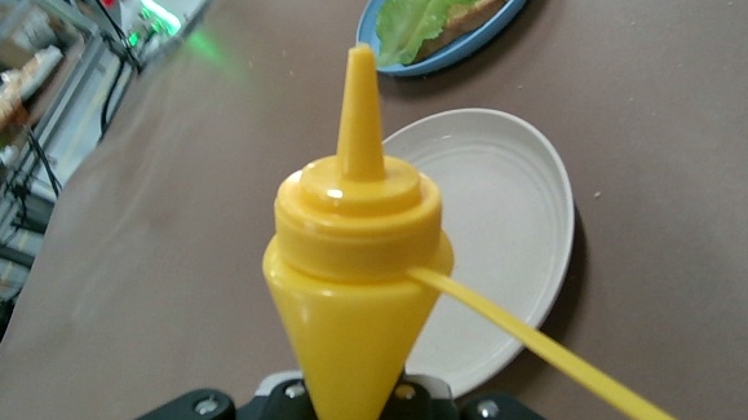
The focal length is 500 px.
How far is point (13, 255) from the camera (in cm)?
136.6
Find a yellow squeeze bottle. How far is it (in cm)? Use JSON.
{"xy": [357, 216], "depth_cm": 10.1}
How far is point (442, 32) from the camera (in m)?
0.424
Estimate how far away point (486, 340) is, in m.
0.264
